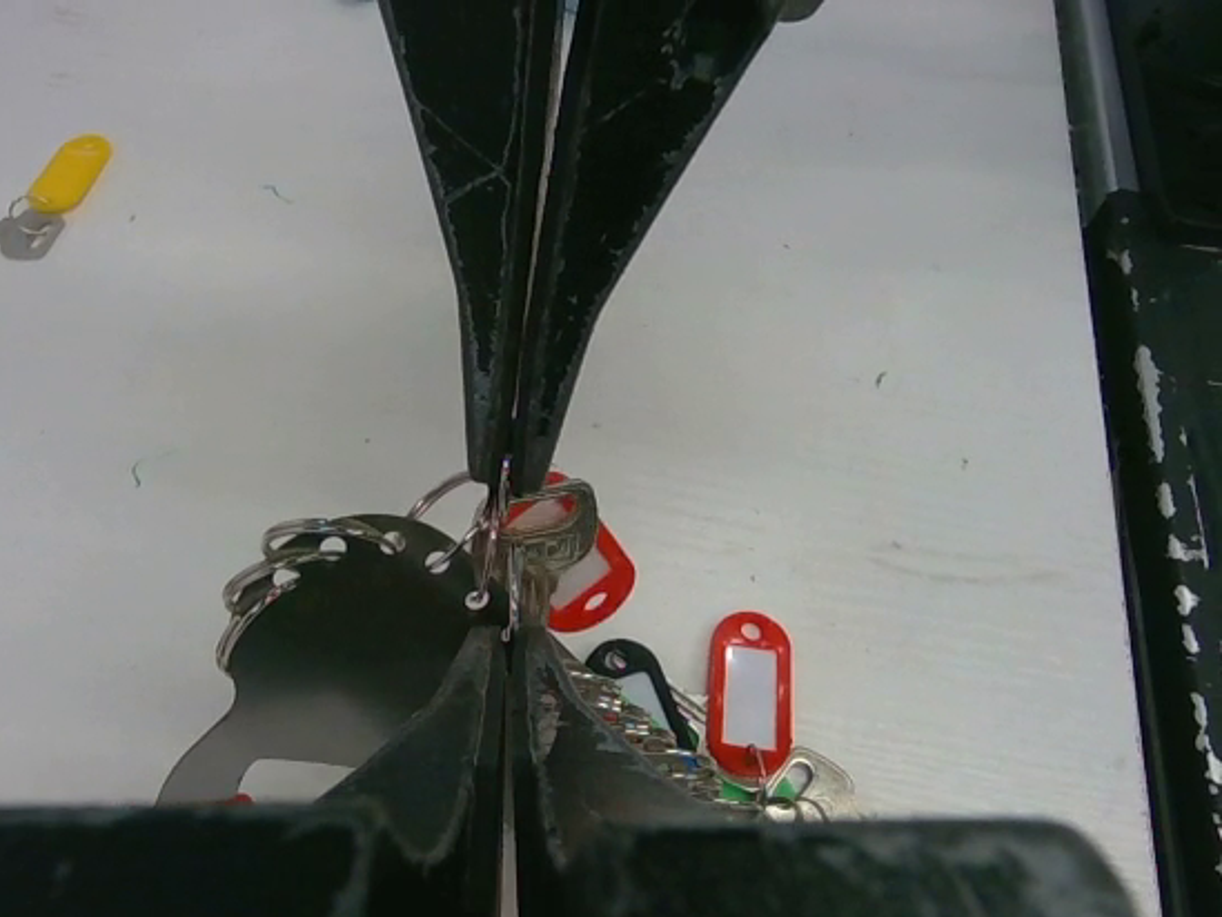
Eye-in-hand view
If the yellow-tagged key at (72, 172) got shoved away from the red-tagged key at (749, 662), would it move to the right from the camera's view?
no
Starting from the middle of the photo, should the arm slide left or right to avoid the yellow-tagged key at (72, 172)?
right
